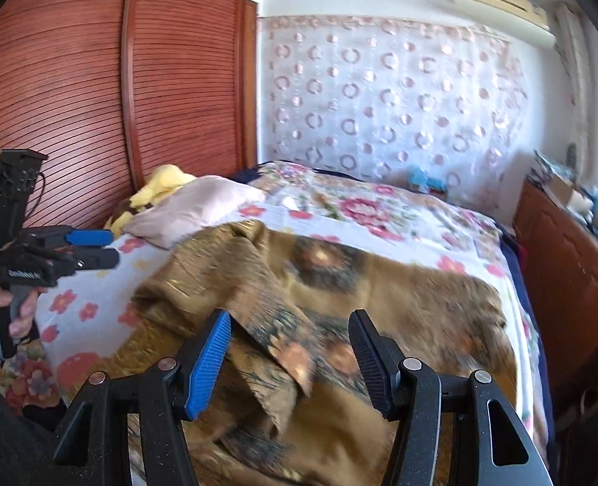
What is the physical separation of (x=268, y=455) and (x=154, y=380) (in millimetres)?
125

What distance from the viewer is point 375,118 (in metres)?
1.802

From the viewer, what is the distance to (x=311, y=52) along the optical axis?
1.702m

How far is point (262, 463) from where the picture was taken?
0.399 feet

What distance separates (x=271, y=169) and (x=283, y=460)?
57.35 inches

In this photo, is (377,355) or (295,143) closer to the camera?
(377,355)

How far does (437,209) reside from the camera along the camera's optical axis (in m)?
1.206

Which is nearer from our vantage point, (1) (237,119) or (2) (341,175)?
(1) (237,119)

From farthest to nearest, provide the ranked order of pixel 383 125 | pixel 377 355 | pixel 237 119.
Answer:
pixel 383 125, pixel 237 119, pixel 377 355

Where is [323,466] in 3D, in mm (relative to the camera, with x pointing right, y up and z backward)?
(18, -153, -123)

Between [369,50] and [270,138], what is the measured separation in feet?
4.107

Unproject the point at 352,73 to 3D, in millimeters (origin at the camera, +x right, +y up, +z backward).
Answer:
(437, 1364, -1681)

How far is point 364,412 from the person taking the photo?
154 mm

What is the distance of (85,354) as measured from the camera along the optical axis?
194mm

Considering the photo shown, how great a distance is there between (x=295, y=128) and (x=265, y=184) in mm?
1117

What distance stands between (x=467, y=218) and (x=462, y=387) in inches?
54.80

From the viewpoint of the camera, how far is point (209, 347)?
8.2 cm

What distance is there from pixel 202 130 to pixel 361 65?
1.398 metres

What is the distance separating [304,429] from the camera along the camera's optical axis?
0.484ft

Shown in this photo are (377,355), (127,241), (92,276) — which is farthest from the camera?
(127,241)

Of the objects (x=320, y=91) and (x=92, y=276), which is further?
(x=320, y=91)

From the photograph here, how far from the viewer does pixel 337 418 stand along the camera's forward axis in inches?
5.92

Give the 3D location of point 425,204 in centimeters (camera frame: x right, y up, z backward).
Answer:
(69.0, 21.4, -124.9)
